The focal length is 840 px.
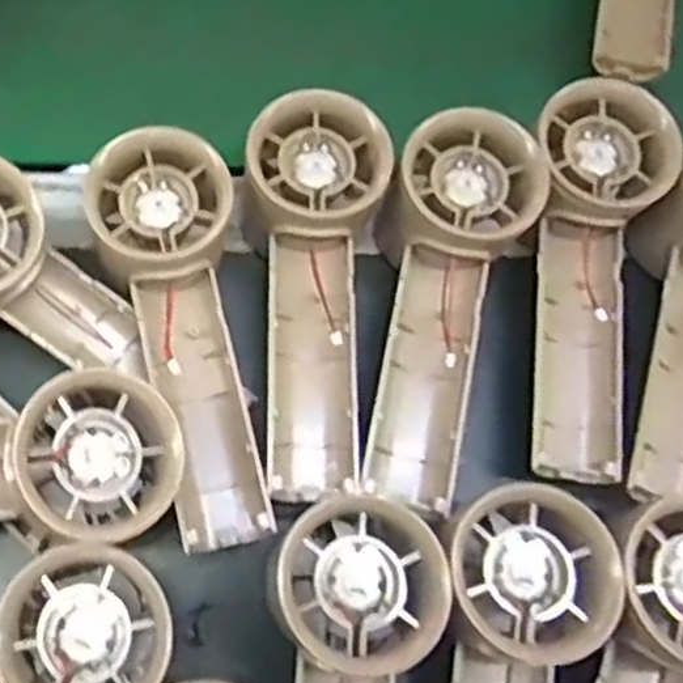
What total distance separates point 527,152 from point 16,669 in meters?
0.269

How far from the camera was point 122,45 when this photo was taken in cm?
62.4

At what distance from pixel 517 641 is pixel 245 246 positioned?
18.9 cm

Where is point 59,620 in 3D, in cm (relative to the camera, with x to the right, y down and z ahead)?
(-9.6, 9.4, 27.3)

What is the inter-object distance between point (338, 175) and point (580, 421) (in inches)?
5.38

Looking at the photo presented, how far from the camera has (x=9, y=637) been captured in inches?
10.22

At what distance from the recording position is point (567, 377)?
1.187 ft

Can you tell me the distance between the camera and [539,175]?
1.139 ft

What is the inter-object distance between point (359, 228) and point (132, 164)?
0.110 metres

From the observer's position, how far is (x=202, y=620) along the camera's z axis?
1.051 ft

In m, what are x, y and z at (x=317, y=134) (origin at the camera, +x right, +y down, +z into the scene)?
(-0.012, -0.084, 0.340)

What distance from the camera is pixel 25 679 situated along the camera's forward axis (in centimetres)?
26.7

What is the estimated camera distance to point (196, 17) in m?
0.615

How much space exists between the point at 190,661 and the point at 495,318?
0.195 meters

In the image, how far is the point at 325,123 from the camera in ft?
1.133

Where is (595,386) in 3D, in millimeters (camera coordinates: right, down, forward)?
(97, 18, 357)

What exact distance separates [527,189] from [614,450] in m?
0.106

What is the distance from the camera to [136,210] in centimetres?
31.9
